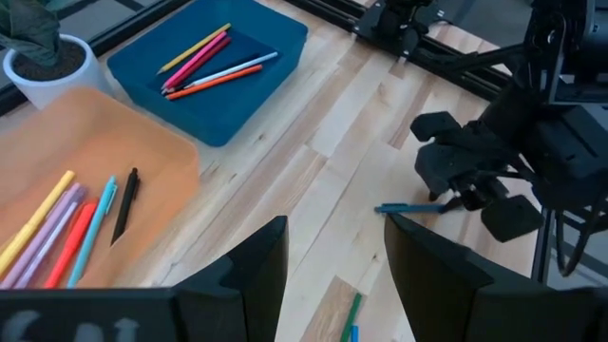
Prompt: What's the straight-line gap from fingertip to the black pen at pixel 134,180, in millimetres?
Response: Approximately 362 millimetres

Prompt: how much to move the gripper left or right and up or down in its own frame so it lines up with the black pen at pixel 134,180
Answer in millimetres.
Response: Left: 231 millimetres / down: 85 millimetres

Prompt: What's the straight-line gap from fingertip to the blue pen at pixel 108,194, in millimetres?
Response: Approximately 365 millimetres

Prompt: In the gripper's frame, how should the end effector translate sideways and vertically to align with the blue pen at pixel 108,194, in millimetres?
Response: Left: 254 millimetres / down: 95 millimetres

